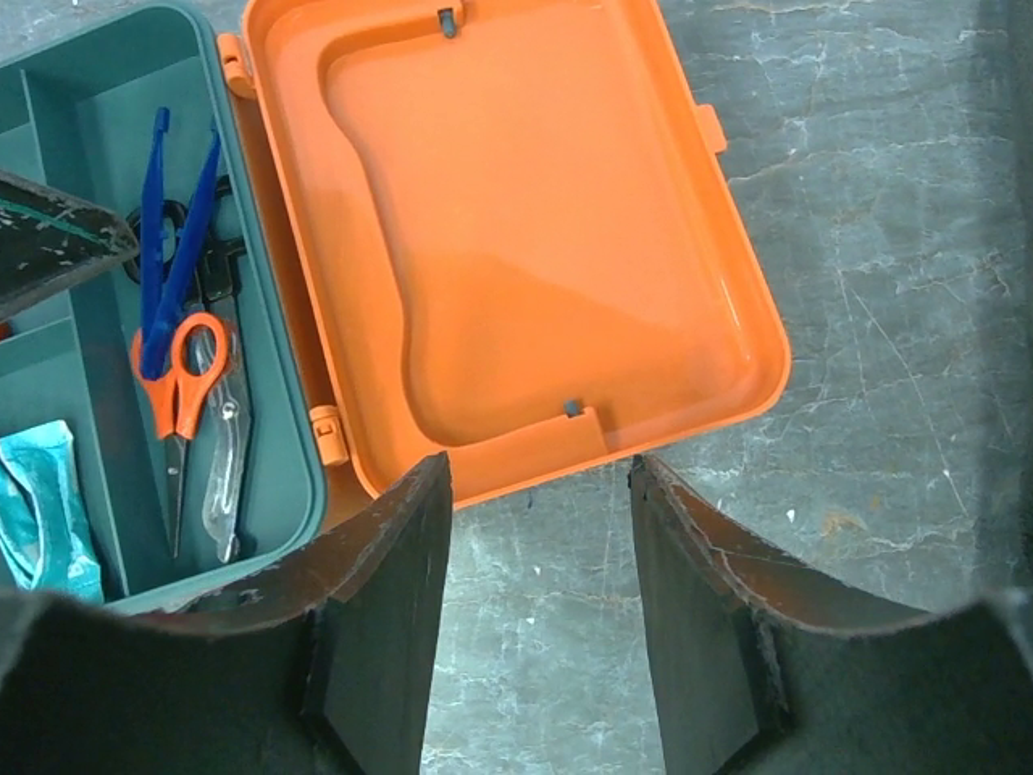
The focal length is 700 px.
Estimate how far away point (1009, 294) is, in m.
0.33
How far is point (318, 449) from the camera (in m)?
0.23
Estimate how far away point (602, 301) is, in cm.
27.2
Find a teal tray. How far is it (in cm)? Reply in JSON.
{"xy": [49, 117], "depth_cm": 27.2}
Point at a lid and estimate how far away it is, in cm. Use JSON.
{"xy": [547, 315], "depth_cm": 27.0}
